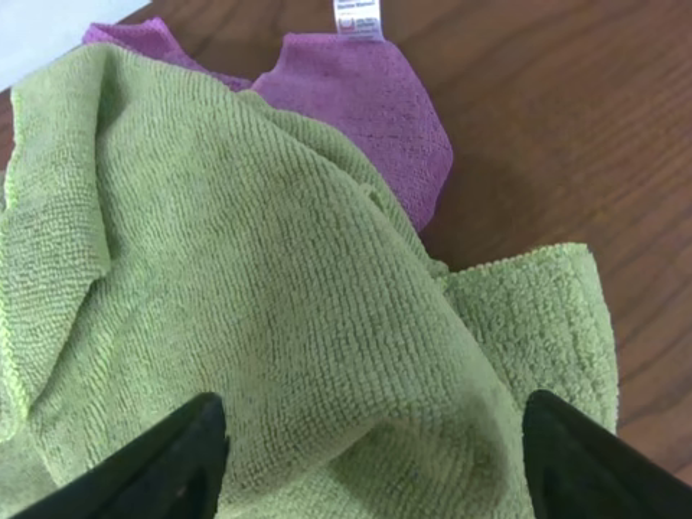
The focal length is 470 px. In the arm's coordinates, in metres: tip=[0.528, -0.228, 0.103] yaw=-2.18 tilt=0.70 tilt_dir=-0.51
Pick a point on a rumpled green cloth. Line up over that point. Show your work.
Rumpled green cloth: pixel (229, 260)
Where the gripper would land: (369, 427)
Error right in the image: about -0.039 m
Error up in the image: about 0.041 m
Image right, in the arm's axes = (cos(yaw), sin(yaw)) = (cos(-2.18), sin(-2.18)) = (-0.572, -0.820)
Image up, in the arm's axes = (-sin(yaw), cos(yaw)) = (0.820, -0.572)
Move = error right * image right + error up * image up = -0.039 * (-0.572, -0.820) + 0.041 * (0.820, -0.572) = (0.056, 0.009) m
Target = tip + move = (0.528, -0.228) + (0.056, 0.009) = (0.584, -0.219) m
Distance to move = sqrt(0.056^2 + 0.009^2) = 0.057 m
Already lined up (within 0.02 m)? 0.057 >= 0.02, so no
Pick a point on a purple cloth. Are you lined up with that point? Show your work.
Purple cloth: pixel (375, 111)
Where the gripper would land: (369, 427)
Error right in the image: about -0.004 m
Error up in the image: about 0.124 m
Image right, in the arm's axes = (cos(yaw), sin(yaw)) = (cos(-2.18), sin(-2.18)) = (-0.572, -0.820)
Image up, in the arm's axes = (-sin(yaw), cos(yaw)) = (0.820, -0.572)
Move = error right * image right + error up * image up = -0.004 * (-0.572, -0.820) + 0.124 * (0.820, -0.572) = (0.104, -0.068) m
Target = tip + move = (0.528, -0.228) + (0.104, -0.068) = (0.632, -0.296) m
Distance to move = sqrt(0.104^2 + (-0.068)^2) = 0.124 m
Lined up (within 0.02 m)? 0.124 >= 0.02, so no
